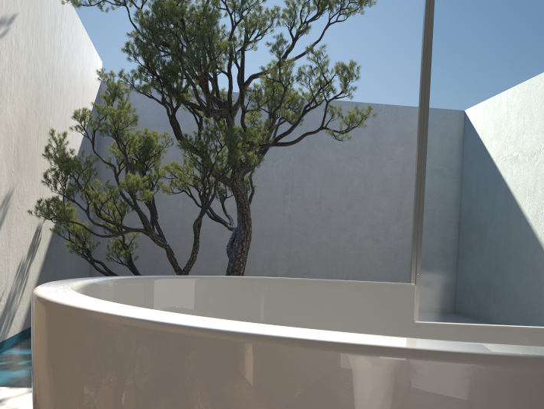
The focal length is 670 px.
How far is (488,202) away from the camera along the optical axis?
3062mm

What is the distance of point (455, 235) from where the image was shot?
304 cm

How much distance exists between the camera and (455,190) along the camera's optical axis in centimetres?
305

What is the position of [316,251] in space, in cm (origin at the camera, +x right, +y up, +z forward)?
(58, -63, 889)

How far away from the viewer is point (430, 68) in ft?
10.0

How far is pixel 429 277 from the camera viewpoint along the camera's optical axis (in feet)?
9.88

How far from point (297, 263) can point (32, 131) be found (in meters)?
4.41

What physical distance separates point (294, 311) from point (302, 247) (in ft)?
25.1

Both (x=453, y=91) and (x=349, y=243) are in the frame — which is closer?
(x=453, y=91)

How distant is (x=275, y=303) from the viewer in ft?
4.00

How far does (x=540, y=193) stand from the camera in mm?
3092

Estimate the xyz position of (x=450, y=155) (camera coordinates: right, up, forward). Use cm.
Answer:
(80, 22, 305)

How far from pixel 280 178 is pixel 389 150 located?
1523 millimetres

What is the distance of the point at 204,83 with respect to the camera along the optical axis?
547 cm

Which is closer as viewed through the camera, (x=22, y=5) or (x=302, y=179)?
(x=22, y=5)

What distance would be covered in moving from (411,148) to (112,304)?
8.81 meters

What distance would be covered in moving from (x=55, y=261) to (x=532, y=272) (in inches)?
184

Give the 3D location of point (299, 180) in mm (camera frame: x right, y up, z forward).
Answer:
(362, 309, 8917)

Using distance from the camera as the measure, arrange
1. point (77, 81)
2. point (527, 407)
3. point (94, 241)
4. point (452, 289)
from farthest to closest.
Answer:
point (94, 241) → point (77, 81) → point (452, 289) → point (527, 407)

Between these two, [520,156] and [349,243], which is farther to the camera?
[349,243]

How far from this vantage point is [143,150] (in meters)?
6.28

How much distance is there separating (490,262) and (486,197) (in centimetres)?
29

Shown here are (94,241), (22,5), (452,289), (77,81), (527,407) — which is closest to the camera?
(527,407)
